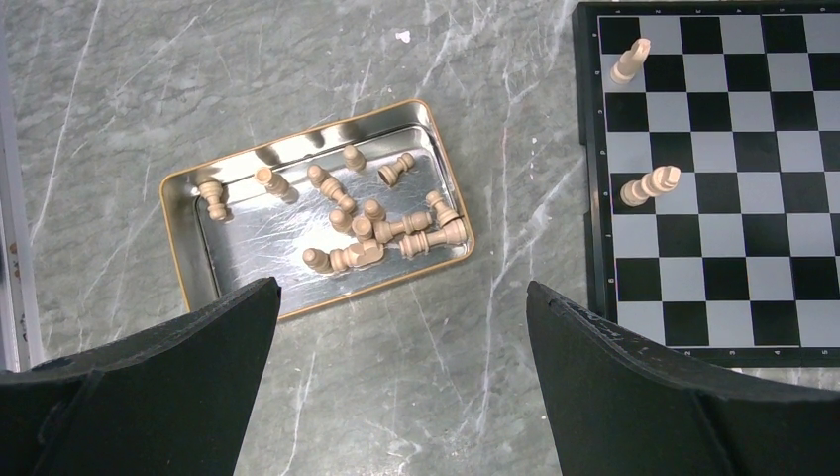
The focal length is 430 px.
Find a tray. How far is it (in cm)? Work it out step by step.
Position in the image: (243, 248)
Edges: (175, 263), (452, 174)
Apparent size = √((452 − 175)² + (263 − 174)²) = 291 px
Real size ≈ 20.2 cm
Depth = focal length × real size ÷ apparent size = 430 × 20.2 ÷ 291 = 29.8 cm
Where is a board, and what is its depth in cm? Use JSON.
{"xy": [712, 260], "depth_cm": 30.6}
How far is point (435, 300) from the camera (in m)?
0.321
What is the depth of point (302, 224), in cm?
32.7
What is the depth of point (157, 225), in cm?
33.0
